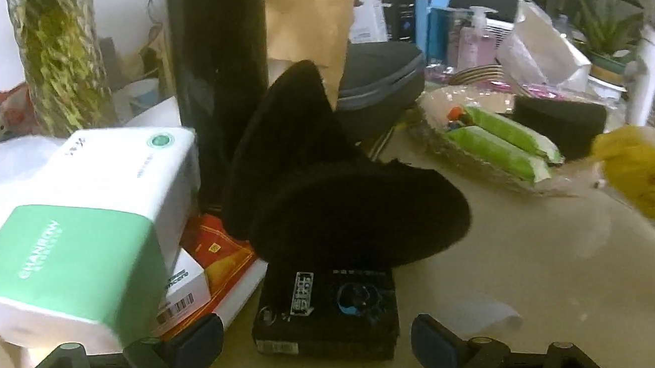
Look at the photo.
(1) If the tall black flask started tipping sideways toward the green-and-white tissue pack, which side of the tall black flask, left or right as the camera sees it, would need a brace?
Solution: left
(2) Which side of the photo, top or bottom, should a crop start from so that the green-and-white tissue pack disappears before the tall black flask?
Solution: bottom
(3) In the camera image, the tall black flask is absent from which side of the green-and-white tissue pack: left or right?
Solution: left
